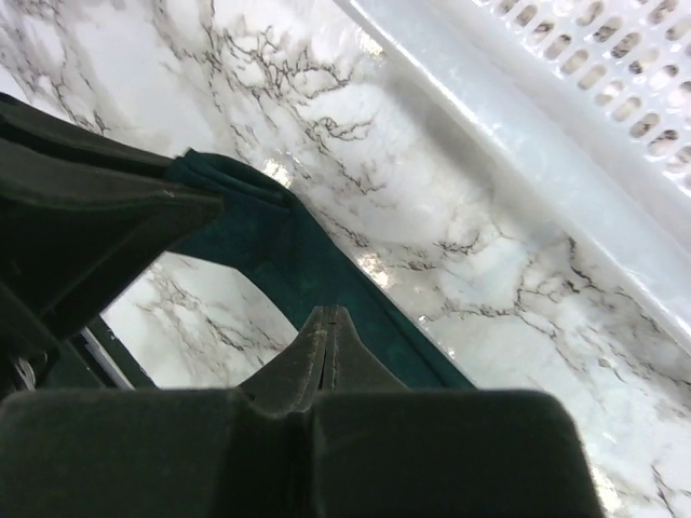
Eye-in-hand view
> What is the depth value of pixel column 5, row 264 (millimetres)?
120
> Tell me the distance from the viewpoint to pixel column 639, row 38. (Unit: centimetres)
16.7
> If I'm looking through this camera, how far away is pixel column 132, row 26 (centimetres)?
25.0
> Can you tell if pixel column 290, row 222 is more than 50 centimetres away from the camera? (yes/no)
No.
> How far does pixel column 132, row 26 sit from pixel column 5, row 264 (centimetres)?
19.4
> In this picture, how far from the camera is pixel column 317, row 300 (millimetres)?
228
